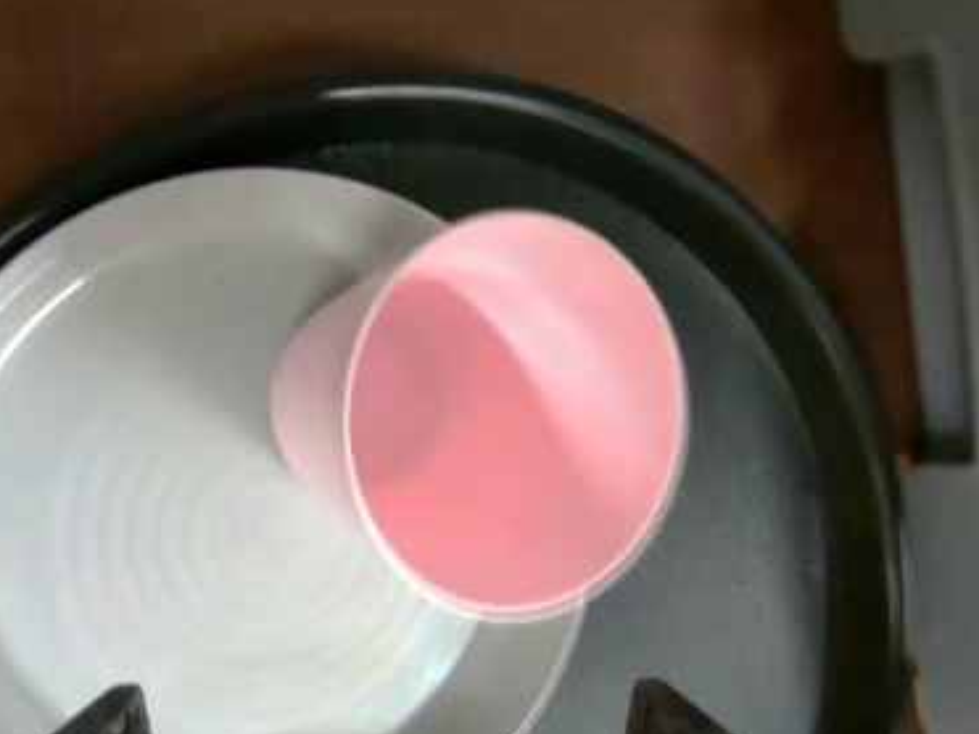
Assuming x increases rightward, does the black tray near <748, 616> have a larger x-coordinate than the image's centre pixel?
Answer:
yes
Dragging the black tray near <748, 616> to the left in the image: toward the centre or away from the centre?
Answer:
toward the centre
